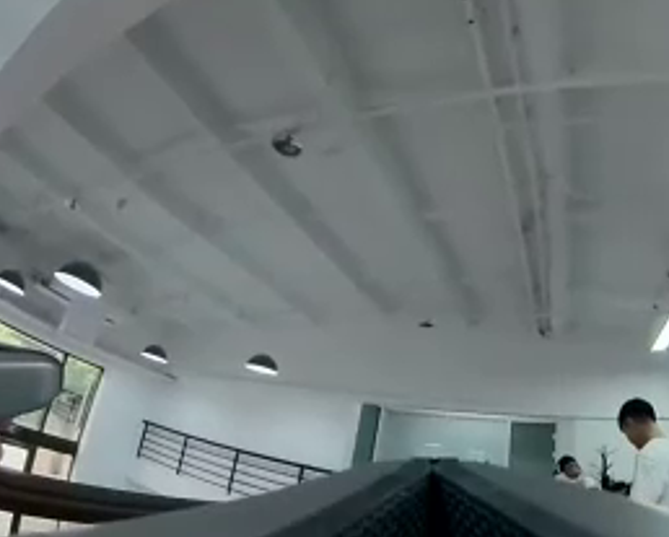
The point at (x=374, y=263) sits 4.55 m from the camera.
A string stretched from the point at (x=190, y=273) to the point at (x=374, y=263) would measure 2.89 m.
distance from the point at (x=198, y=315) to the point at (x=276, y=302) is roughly 1.85 m
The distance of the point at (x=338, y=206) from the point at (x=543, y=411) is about 3.65 m.
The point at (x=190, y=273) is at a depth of 5.84 m.
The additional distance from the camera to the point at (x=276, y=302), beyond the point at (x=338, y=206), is 2.26 m.
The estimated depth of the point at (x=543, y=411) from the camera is 4.38 m.
